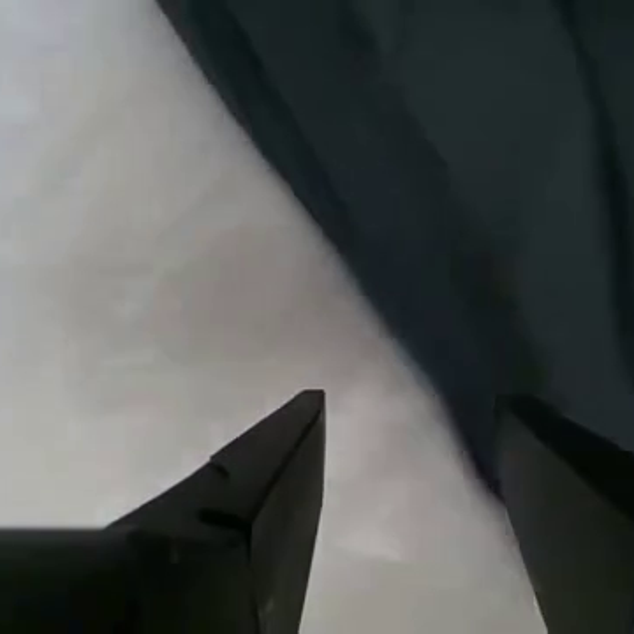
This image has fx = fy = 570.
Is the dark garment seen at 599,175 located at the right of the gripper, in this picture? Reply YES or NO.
YES.
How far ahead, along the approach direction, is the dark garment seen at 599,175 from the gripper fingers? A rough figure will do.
5 cm.
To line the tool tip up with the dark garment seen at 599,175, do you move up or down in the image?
Up.
